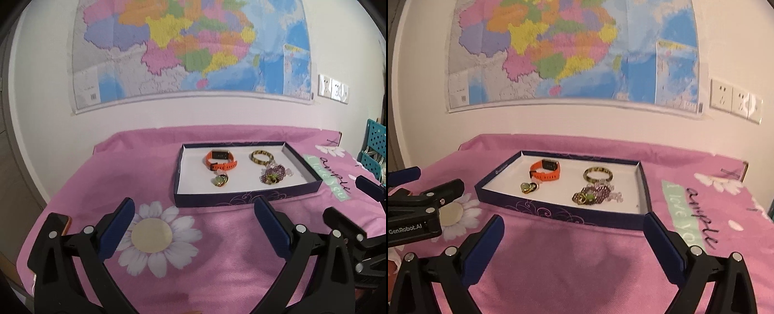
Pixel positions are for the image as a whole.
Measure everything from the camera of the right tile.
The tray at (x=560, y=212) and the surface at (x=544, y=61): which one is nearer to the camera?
the tray at (x=560, y=212)
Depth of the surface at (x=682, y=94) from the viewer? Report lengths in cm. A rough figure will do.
39cm
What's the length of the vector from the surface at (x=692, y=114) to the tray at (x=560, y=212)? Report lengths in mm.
439mm
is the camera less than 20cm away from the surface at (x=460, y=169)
no
